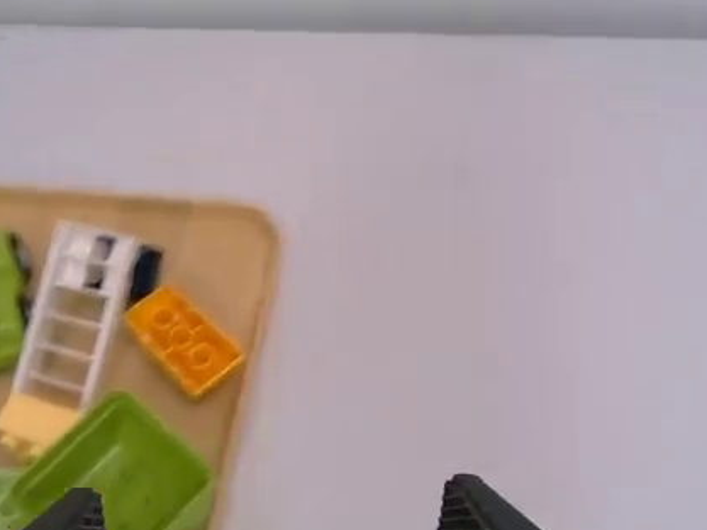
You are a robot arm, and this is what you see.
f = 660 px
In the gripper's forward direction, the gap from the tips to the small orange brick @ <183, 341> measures 21.9 centimeters.
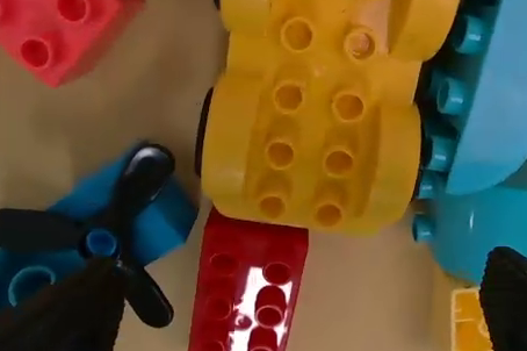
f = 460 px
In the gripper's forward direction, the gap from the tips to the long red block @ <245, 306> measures 3.3 centimeters.
